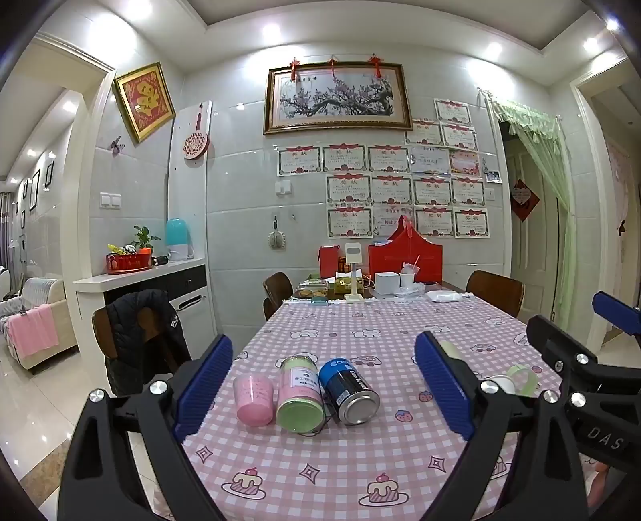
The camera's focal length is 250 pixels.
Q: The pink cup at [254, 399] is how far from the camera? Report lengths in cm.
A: roughly 31.2 centimetres
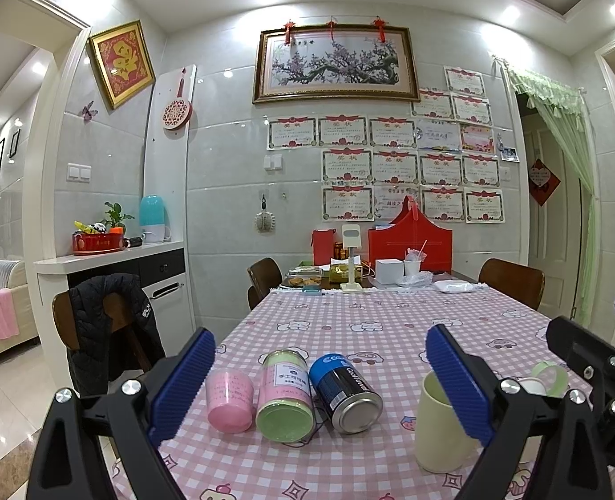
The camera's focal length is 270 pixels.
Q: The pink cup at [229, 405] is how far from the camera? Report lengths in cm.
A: roughly 27.4 centimetres
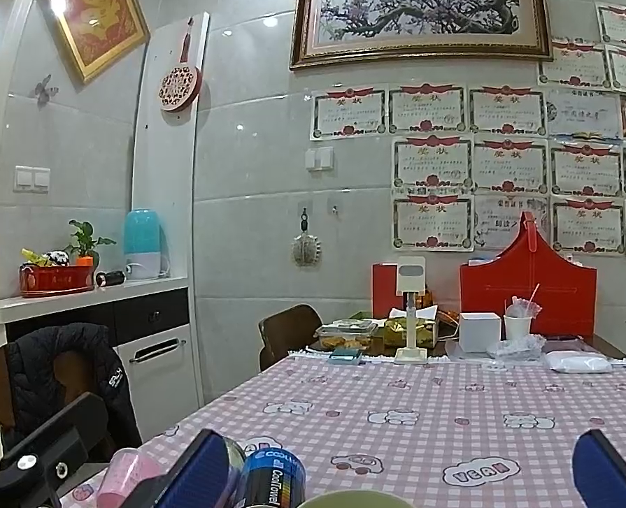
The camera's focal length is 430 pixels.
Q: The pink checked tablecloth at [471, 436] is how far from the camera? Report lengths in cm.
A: roughly 53.0 centimetres
